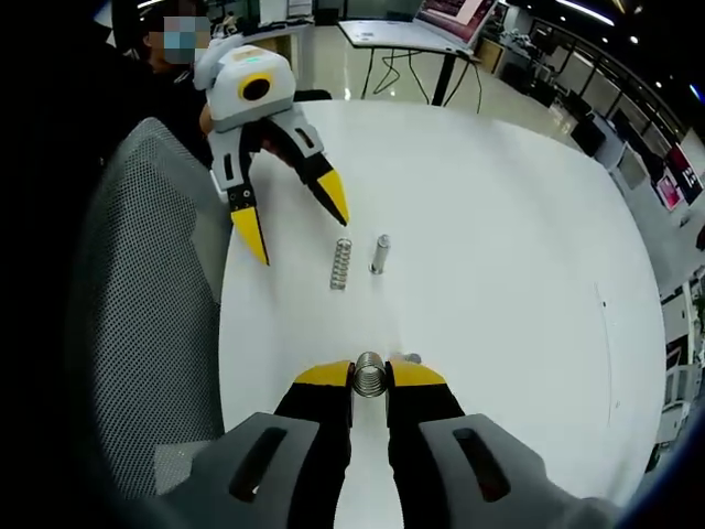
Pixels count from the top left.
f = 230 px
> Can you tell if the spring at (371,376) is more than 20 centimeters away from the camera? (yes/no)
No
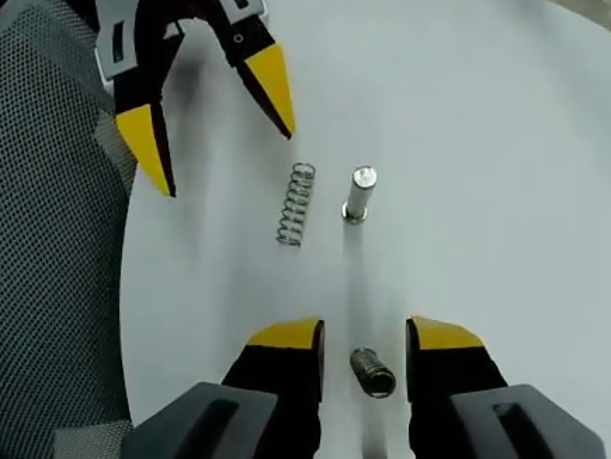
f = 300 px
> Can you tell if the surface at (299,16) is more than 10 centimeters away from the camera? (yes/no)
Yes
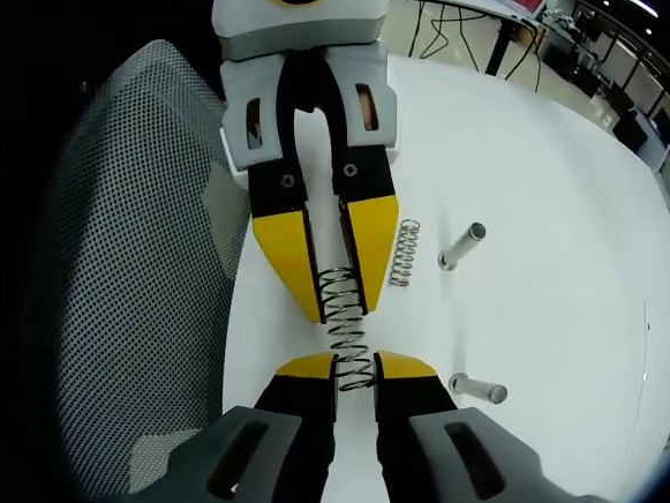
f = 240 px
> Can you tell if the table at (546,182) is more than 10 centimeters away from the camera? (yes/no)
Yes
